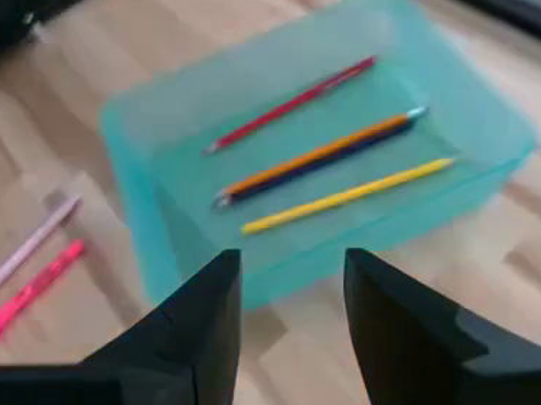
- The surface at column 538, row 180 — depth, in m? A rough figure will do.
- 0.34 meters
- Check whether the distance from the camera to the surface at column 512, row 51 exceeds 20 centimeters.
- Yes
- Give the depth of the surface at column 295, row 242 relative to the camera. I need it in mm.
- 349 millimeters
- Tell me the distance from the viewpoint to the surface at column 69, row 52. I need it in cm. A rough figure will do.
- 50 centimeters
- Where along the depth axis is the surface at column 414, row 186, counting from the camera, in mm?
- 356 millimeters
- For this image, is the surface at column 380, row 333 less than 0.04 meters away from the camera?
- No
